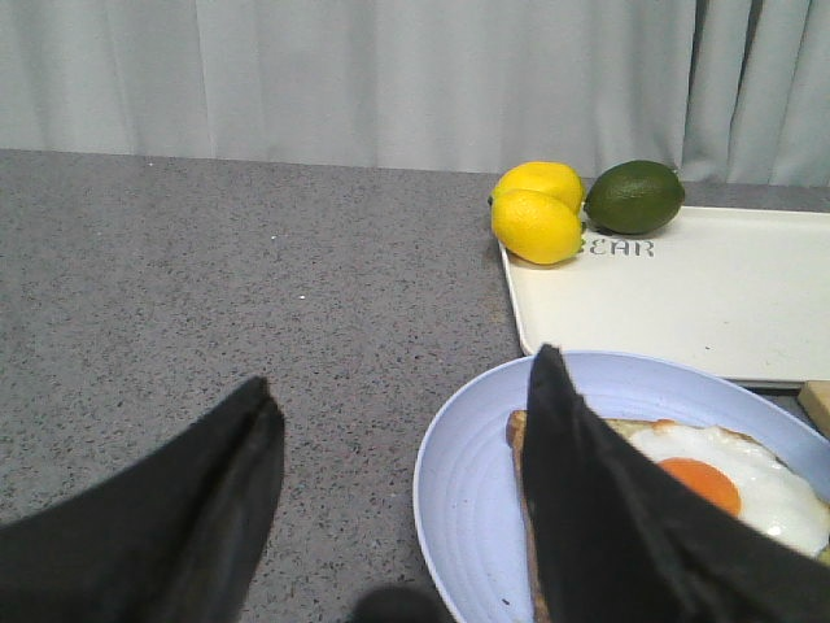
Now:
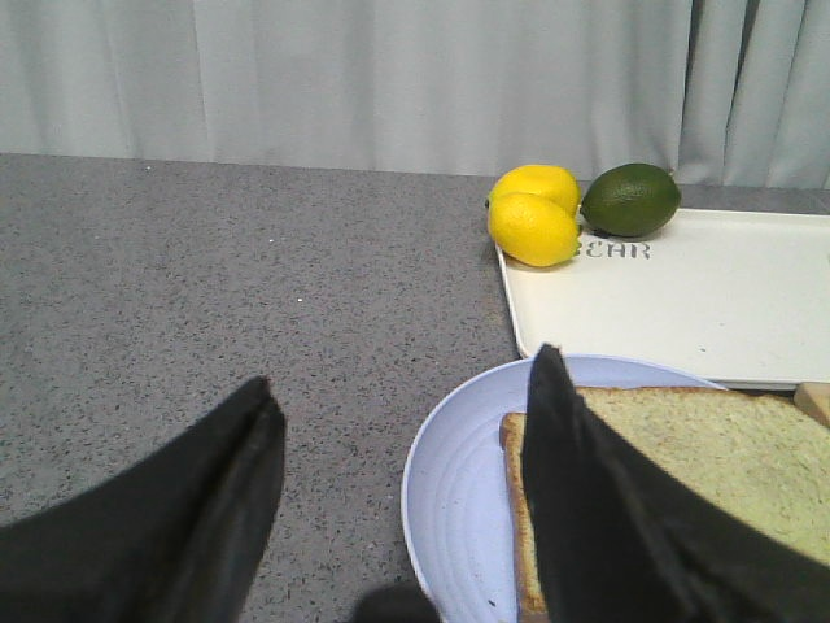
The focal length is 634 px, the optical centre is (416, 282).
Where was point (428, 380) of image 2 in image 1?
[432, 378]
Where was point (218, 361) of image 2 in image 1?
[221, 358]
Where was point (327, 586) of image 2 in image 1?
[330, 584]
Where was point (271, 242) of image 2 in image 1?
[274, 238]
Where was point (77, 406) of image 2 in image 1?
[79, 403]
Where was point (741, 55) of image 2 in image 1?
[745, 52]
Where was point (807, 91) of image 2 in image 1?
[811, 89]
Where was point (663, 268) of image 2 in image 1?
[667, 265]
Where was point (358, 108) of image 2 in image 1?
[361, 105]
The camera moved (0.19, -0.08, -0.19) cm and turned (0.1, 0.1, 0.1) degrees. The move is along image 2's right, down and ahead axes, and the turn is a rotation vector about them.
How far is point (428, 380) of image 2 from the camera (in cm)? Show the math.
Same point in image 1: (432, 378)
Lens distortion: small
Without the rotation = (432, 378) rotated by (-0.1, -0.1, -0.1) degrees = (431, 379)
Parallax in x = 431 - 428 = 3 px, too small to triangulate
Estimated depth: about 41.4 cm
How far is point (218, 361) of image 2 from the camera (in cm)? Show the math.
Same point in image 1: (221, 358)
Lens distortion: small
Without the rotation = (221, 358) rotated by (-0.1, -0.1, -0.1) degrees = (220, 360)
Parallax in x = 220 - 218 = 2 px, too small to triangulate
Estimated depth: about 42.2 cm
